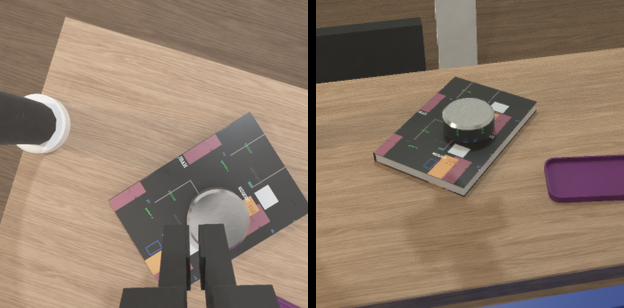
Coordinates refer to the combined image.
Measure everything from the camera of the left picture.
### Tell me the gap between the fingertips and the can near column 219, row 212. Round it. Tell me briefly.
Estimated at 25 centimetres.

